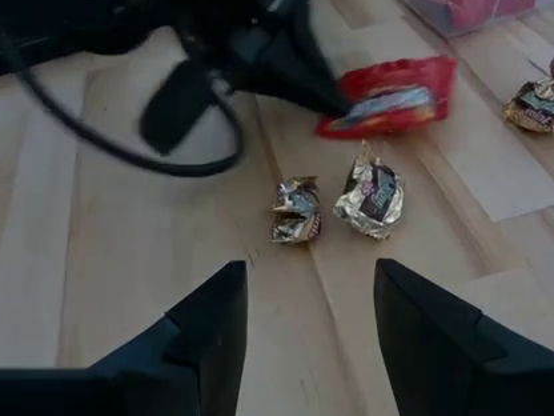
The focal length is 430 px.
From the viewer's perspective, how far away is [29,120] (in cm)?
34.9

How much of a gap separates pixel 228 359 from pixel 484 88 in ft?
0.895

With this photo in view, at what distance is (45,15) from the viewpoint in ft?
0.597

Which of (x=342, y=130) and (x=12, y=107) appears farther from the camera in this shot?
(x=12, y=107)

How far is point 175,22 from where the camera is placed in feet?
0.801

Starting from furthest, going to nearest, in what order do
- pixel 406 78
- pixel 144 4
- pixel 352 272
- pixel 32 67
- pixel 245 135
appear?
pixel 32 67, pixel 245 135, pixel 406 78, pixel 144 4, pixel 352 272

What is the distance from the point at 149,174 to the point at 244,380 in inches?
6.03

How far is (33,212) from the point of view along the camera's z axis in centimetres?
28.0

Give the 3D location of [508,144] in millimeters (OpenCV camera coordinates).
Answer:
(133, -36, 253)

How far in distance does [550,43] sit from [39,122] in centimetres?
39.0

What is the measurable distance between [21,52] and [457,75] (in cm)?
38.1

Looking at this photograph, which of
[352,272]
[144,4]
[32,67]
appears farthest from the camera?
[32,67]

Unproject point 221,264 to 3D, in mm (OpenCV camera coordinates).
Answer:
(-30, 30, 233)

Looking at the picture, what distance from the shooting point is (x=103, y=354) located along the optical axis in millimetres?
210

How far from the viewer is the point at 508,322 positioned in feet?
0.629

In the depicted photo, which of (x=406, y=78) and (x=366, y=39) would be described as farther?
(x=366, y=39)

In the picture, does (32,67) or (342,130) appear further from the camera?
(32,67)

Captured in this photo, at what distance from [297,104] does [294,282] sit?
0.405 ft

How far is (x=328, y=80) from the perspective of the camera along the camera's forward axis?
0.282 meters

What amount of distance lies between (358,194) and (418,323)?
150 mm

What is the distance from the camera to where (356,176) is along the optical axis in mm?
232

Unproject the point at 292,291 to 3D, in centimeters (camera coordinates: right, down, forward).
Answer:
(0.7, 4.1, 21.7)

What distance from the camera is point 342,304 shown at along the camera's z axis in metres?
0.208
